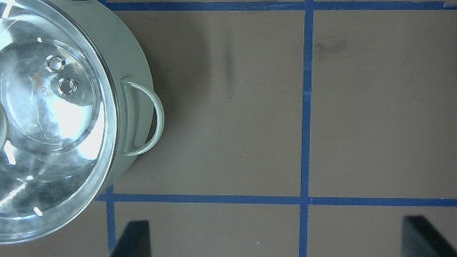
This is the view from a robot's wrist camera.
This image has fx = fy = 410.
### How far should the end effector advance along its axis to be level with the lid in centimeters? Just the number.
29

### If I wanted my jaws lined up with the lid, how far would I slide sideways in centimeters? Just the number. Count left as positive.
24

